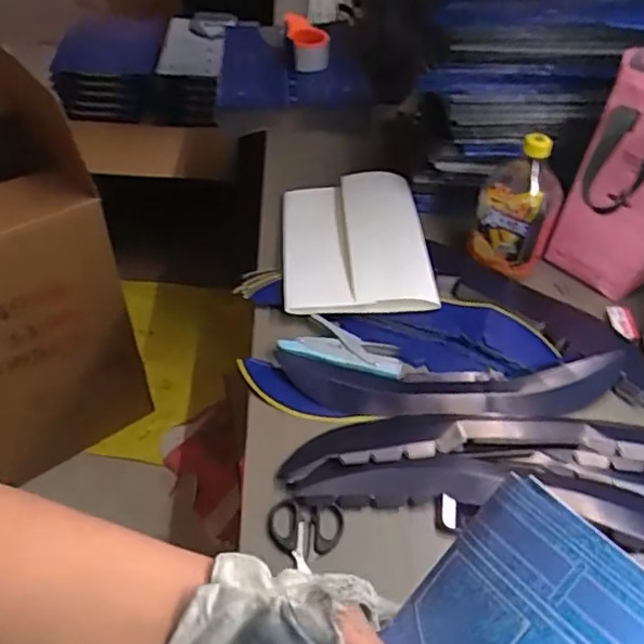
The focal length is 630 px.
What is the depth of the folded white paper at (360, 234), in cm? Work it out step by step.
Edges: (281, 243), (426, 243)
Physical span: about 25.2 cm
Span in the image = 426 - 281 = 145 px
Depth = focal length * physical span / span in the image = 630 * 25.2 / 145 = 109.5 cm
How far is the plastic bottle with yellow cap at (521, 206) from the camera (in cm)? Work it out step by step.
Edges: (545, 134), (490, 268)
Physical span: about 20.1 cm
Span in the image = sqrt((545 - 490)^2 + (268 - 134)^2) = 145 px
Depth = focal length * physical span / span in the image = 630 * 20.1 / 145 = 87.3 cm
